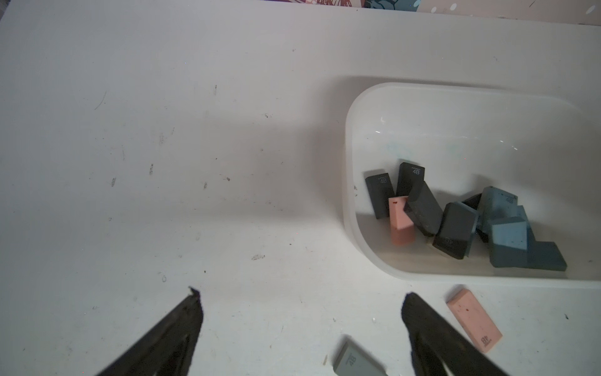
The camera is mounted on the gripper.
(1) On a mirror-reversed display of this view, which side of the pink eraser at (x=483, y=332) would the grey eraser at (x=353, y=363) show up on, left or right?
Solution: right
(2) Sorting detections by x ascending, would the pink eraser at (x=483, y=332) come before or after an object sitting exactly at the image centre?
Solution: after
(3) Cropping in from just one edge, from which edge, bottom or top, would the black eraser at (x=378, y=183) survive longer than the grey eraser at (x=353, y=363)?
Solution: bottom
